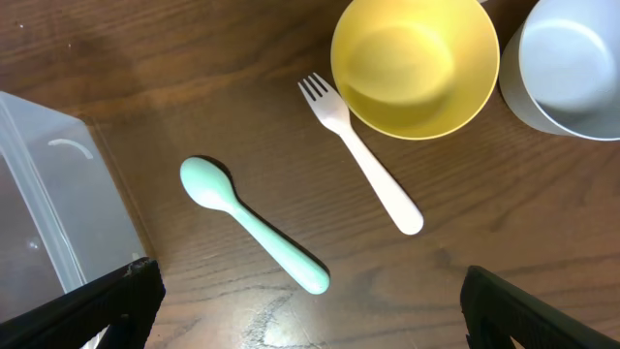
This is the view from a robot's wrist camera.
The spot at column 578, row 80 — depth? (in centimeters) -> It's roughly 26.2 centimeters from the lens.
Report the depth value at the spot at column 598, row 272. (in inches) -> Estimated at 10.3 inches.
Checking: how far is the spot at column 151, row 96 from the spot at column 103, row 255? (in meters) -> Roughly 0.134 meters.
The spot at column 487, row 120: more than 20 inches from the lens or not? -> no
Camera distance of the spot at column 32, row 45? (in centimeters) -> 27.1 centimeters.
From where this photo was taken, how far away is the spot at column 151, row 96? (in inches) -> That's 10.6 inches.
